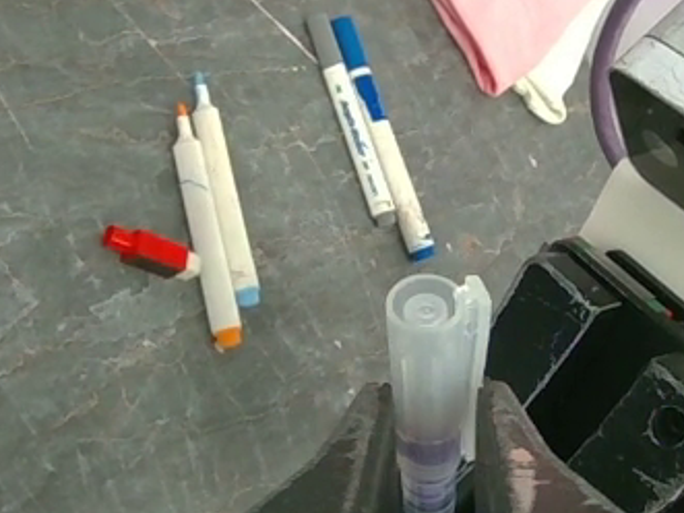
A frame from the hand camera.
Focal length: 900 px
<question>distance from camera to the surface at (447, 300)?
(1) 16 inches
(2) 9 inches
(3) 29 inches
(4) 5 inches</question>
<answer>4</answer>
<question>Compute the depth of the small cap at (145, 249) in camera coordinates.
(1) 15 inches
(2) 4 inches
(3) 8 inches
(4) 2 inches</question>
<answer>1</answer>
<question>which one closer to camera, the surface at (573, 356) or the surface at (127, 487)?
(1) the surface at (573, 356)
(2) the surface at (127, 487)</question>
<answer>1</answer>
